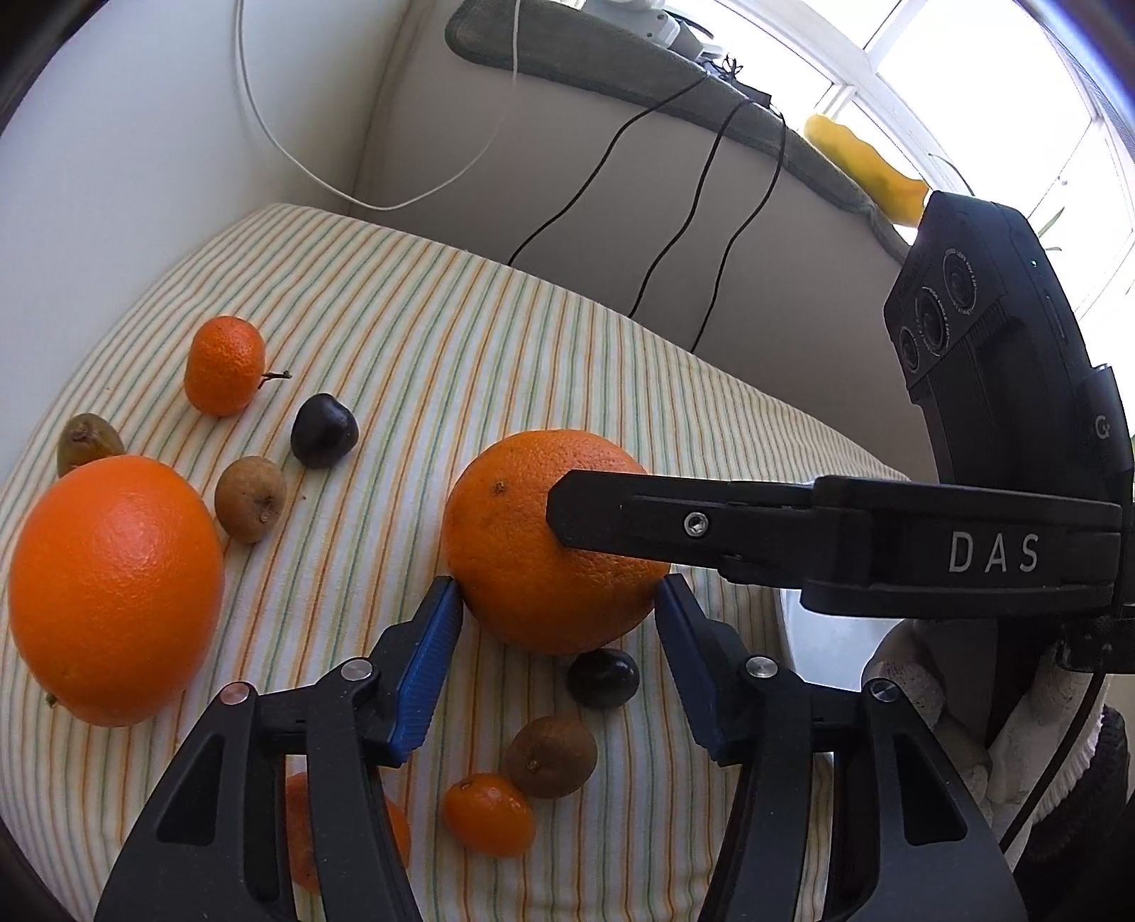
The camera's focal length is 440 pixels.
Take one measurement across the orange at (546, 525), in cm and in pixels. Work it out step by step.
True size ≈ 6.8 cm
Opposite edges: (523, 432), (579, 652)
Size in the image = √((579 − 523)² + (652 − 432)²) = 227 px
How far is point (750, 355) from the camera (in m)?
0.471
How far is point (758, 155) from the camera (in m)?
0.283
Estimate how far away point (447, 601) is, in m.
0.109
